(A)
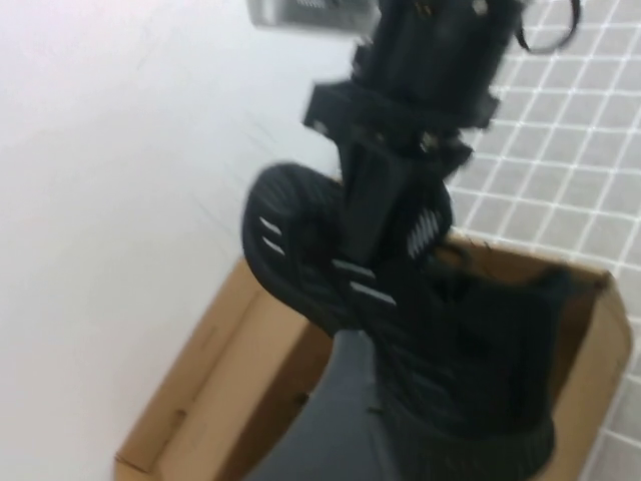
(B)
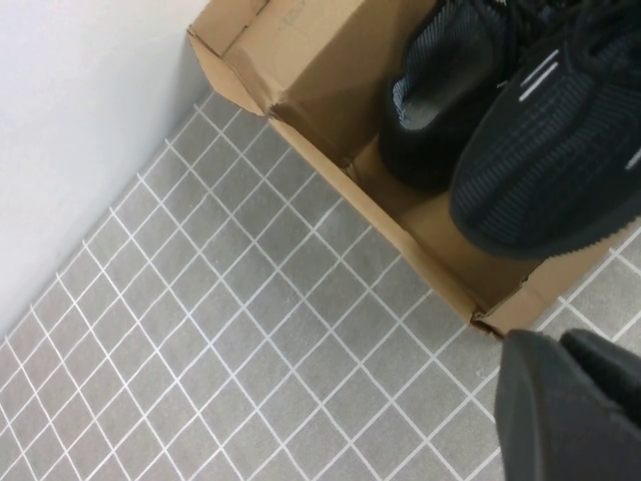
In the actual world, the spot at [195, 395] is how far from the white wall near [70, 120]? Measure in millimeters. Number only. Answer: 283
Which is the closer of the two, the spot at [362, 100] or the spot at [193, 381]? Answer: spot at [362, 100]
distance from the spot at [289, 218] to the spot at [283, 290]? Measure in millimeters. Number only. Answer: 67
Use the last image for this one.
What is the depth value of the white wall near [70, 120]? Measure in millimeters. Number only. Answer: 573
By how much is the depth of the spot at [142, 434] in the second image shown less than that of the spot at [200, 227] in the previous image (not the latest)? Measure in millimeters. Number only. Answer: 88
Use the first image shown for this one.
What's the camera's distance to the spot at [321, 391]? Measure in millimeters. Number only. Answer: 87
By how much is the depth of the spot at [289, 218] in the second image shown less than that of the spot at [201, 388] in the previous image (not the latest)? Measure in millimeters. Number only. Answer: 118
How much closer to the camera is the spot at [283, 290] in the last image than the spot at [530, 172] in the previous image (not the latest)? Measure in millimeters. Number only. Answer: 85
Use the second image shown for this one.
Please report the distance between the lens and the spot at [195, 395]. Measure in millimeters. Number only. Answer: 569
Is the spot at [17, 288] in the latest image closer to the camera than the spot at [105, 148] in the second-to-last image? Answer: no
